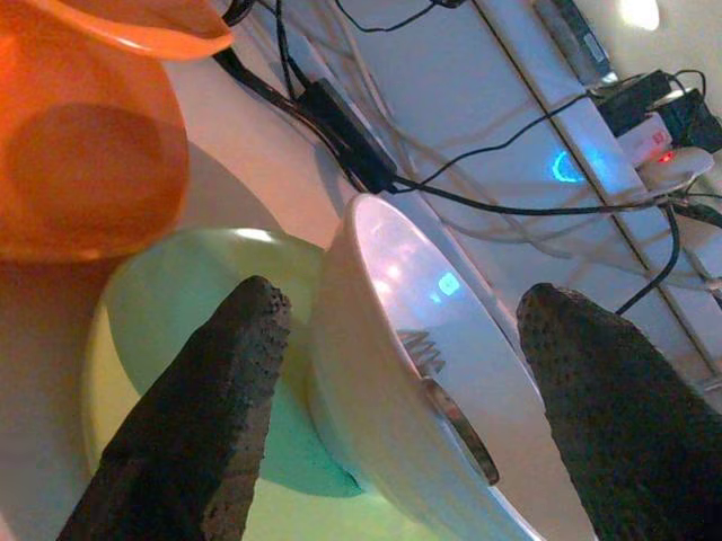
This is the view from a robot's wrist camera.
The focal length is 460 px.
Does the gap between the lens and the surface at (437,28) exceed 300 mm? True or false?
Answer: True
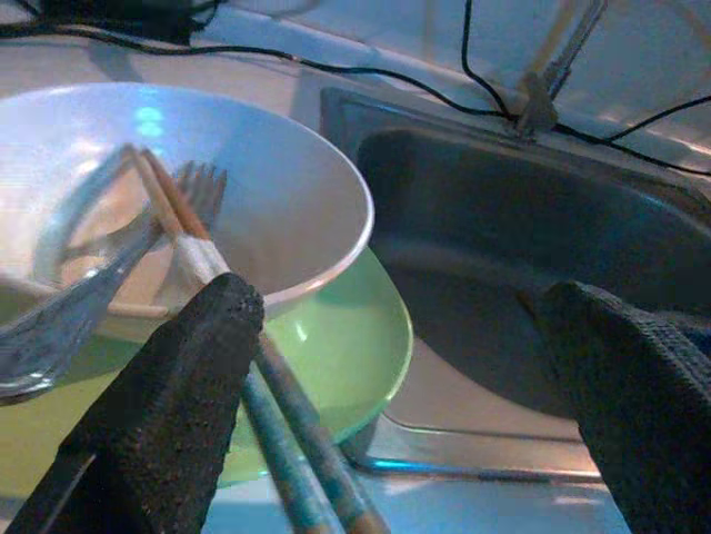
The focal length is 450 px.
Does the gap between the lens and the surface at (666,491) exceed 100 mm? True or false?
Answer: False
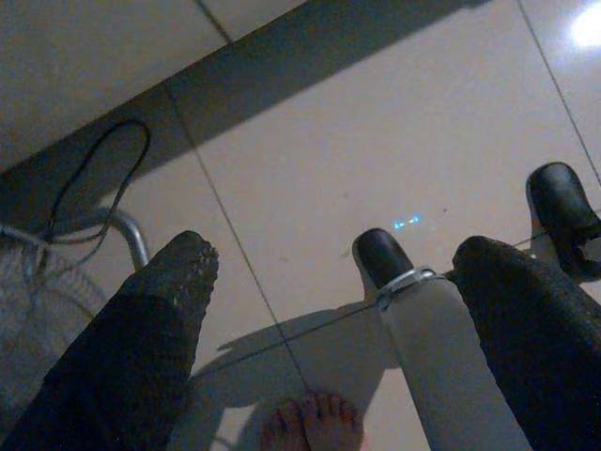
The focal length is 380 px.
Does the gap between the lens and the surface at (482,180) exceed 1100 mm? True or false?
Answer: False
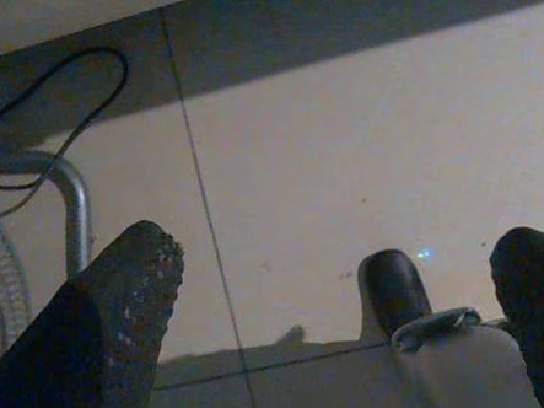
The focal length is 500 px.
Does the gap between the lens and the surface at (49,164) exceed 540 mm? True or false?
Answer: True
